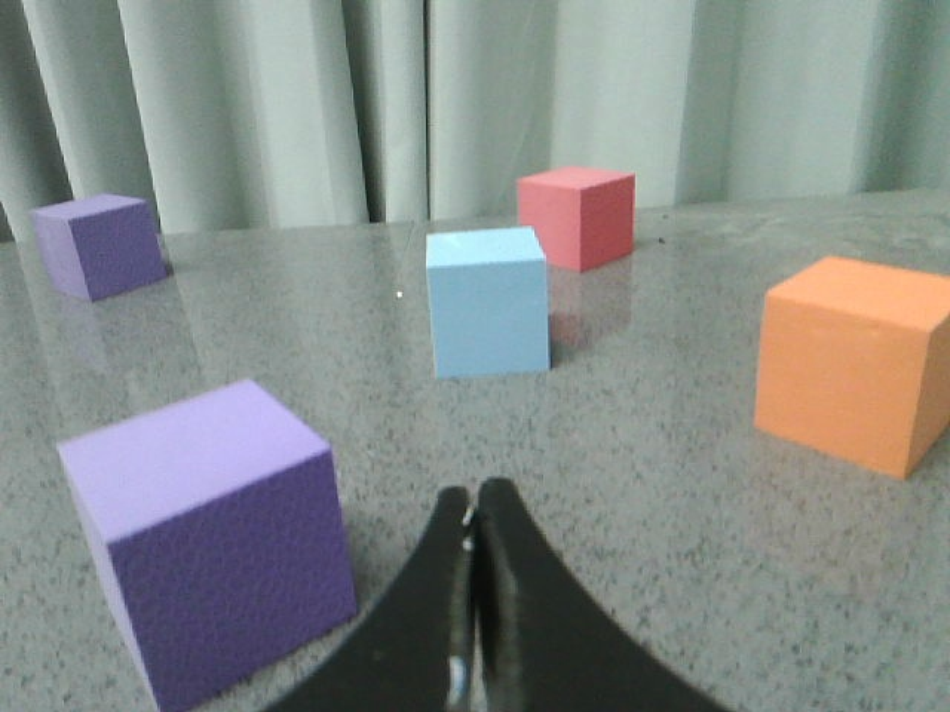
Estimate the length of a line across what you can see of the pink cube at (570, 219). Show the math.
Actual size ≈ 8.3 cm
Edges: (520, 219), (633, 219)
Apparent size = 633 − 520 = 113 px
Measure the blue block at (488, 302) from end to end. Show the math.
Actual size ≈ 8.1 cm
Edges: (483, 229), (494, 373)
Apparent size = √((494 − 483)² + (373 − 229)²) = 144 px
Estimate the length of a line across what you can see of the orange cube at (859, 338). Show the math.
Actual size ≈ 8.4 cm
Edges: (844, 459), (869, 263)
Apparent size = √((869 − 844)² + (459 − 263)²) = 198 px
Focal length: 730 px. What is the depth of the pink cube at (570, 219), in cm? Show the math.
Distance from the camera = focal length × actual size ÷ apparent size = 730 × 8.3 ÷ 113 = 53.6 cm
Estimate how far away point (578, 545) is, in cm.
25.5
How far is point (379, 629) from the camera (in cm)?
7.4
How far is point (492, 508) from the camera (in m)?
0.102
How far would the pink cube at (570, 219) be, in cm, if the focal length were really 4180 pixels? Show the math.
Distance from the camera = focal length × actual size ÷ apparent size = 4180 × 8.3 ÷ 113 = 307.0 cm
